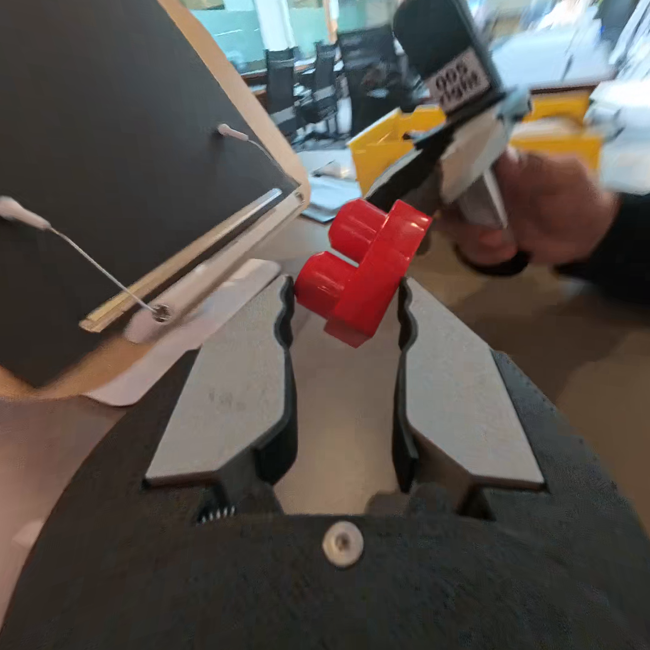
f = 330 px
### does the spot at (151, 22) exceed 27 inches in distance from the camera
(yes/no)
No

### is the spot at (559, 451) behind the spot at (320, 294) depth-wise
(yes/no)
No

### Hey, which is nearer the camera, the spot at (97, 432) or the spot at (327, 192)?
spot at (97, 432)

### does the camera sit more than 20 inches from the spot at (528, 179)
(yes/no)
No

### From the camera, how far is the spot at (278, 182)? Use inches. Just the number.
13.5

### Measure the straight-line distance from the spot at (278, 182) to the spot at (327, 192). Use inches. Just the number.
9.8

